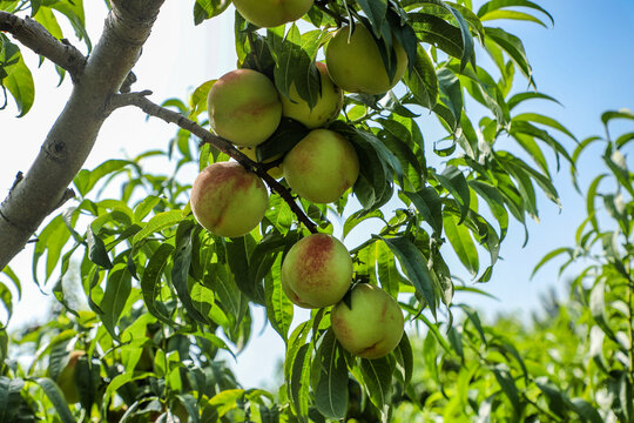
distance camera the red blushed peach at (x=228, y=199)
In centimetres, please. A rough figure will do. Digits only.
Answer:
76
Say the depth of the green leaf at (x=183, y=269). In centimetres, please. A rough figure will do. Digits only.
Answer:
78
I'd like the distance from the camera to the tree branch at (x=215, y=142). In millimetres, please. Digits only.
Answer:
785
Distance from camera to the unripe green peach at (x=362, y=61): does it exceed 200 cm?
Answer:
No
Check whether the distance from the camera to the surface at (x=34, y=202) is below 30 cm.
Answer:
No
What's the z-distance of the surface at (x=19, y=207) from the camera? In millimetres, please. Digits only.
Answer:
801
